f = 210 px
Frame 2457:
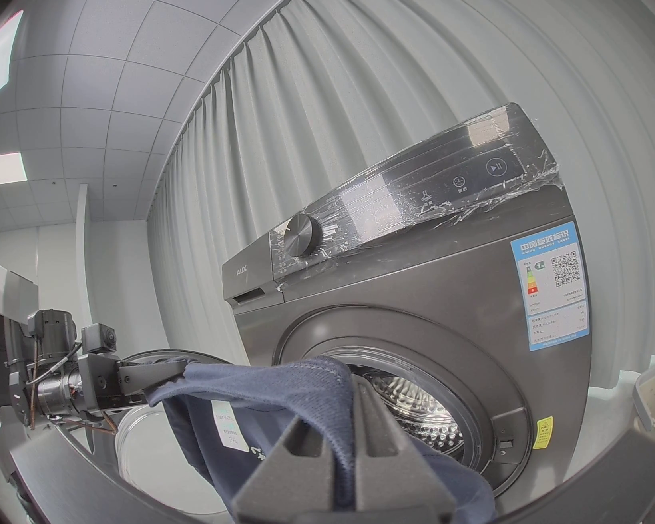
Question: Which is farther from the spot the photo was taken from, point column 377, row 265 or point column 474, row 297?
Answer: point column 377, row 265

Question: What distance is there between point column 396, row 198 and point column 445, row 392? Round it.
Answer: 23 centimetres

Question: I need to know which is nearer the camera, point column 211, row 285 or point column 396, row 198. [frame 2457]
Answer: point column 396, row 198

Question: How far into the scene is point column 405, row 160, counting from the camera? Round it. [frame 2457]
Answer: 20 centimetres

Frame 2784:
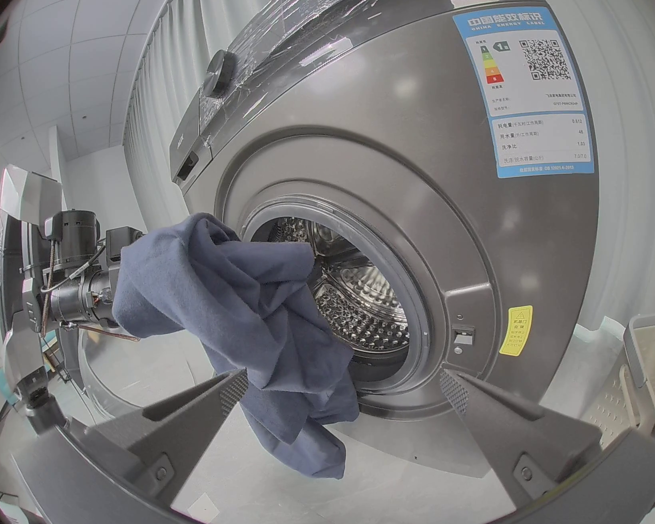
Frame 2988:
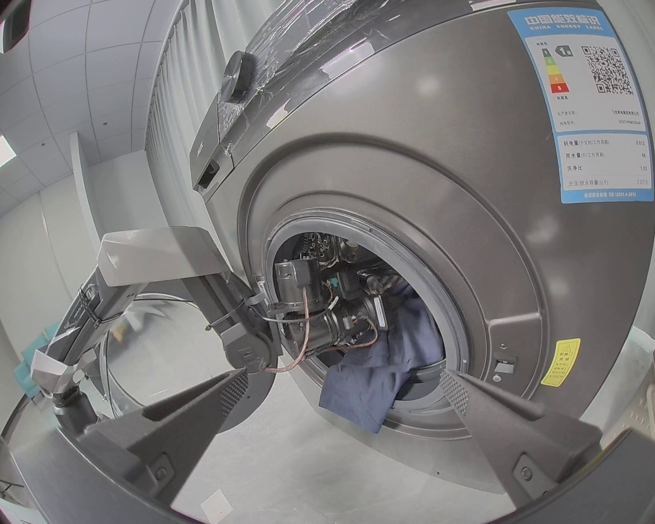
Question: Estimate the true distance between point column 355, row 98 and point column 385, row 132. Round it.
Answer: 3 centimetres

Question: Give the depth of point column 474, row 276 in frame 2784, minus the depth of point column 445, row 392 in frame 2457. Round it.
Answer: -6 centimetres

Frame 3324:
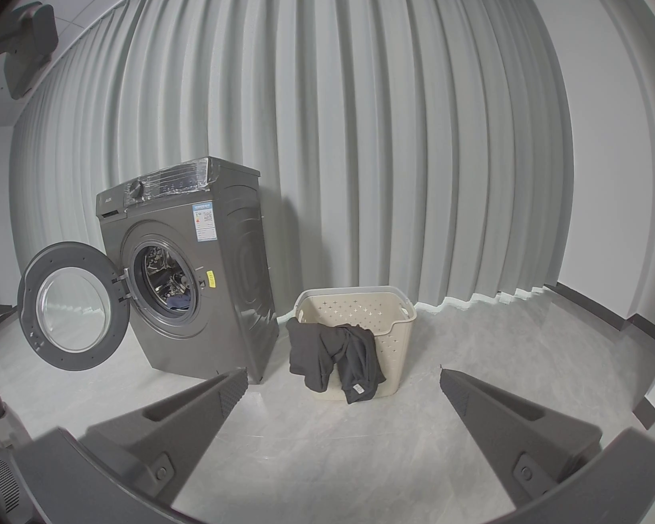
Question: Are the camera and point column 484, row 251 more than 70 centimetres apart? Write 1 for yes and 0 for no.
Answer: 1

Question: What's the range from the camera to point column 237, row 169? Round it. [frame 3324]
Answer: 67 centimetres

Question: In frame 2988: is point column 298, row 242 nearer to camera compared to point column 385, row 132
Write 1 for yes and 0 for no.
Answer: 0

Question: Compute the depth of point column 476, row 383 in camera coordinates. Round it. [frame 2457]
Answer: 17 centimetres

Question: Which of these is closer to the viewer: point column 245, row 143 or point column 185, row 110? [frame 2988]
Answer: point column 245, row 143

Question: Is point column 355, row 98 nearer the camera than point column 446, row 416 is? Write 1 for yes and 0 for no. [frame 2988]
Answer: 1

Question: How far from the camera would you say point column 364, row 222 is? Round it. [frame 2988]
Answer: 17 centimetres

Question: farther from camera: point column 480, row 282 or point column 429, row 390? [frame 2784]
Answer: point column 429, row 390

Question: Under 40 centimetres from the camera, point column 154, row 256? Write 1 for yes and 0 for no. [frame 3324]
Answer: 0

